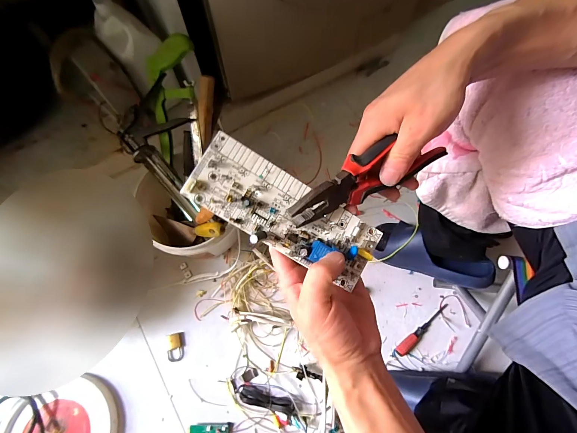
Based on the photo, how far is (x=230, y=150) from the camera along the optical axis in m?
0.27

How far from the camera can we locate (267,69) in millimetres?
732

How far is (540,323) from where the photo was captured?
33.5cm

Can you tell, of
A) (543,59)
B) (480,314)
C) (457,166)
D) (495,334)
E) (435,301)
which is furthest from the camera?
(435,301)

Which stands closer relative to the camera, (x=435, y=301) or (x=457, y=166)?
(x=457, y=166)

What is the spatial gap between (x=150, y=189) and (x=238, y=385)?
0.51 m

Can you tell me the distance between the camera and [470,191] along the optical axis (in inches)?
17.69

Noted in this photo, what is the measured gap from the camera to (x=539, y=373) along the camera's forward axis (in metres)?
0.33

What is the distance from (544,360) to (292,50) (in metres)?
0.74

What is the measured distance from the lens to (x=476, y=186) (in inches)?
17.20

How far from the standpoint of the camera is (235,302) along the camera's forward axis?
2.220 ft

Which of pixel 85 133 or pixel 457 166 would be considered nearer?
pixel 457 166

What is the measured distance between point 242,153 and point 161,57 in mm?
424

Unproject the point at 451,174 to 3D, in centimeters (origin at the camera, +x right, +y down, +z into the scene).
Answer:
(24.7, -6.4, 43.6)

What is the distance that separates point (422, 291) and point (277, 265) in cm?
56.5

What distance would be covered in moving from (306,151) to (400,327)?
0.53 m

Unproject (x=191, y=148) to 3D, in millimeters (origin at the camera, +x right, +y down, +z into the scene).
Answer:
(-208, -146, 614)

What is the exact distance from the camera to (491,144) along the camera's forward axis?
355 mm

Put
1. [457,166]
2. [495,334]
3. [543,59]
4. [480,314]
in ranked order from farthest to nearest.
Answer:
[480,314]
[457,166]
[495,334]
[543,59]

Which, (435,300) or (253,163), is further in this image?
(435,300)

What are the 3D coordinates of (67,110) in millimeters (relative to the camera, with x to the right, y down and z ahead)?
(-595, -285, 772)

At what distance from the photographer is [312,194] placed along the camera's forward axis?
10.26 inches

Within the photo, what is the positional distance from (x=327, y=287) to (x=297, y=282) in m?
0.04
